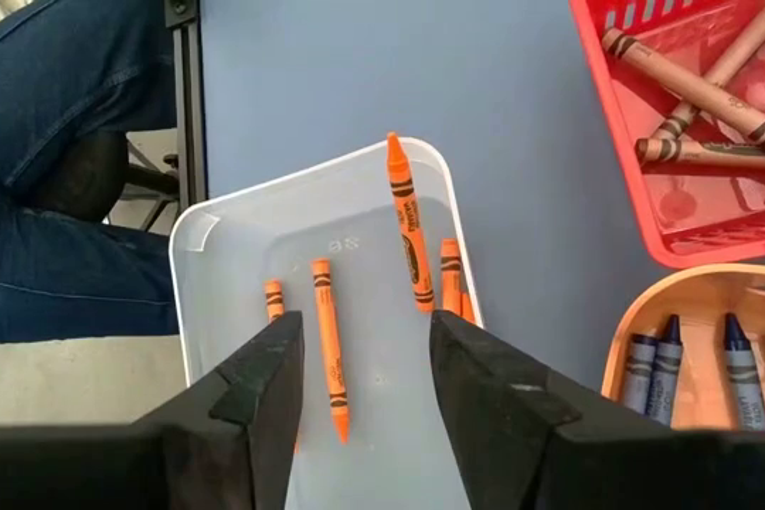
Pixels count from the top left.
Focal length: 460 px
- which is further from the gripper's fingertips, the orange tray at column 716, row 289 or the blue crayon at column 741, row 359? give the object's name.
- the blue crayon
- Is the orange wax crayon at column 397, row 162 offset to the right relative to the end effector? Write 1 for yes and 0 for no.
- 1
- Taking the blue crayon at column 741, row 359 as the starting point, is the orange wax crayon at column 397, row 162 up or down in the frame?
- up
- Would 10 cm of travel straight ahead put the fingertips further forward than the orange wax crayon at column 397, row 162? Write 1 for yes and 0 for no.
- 1
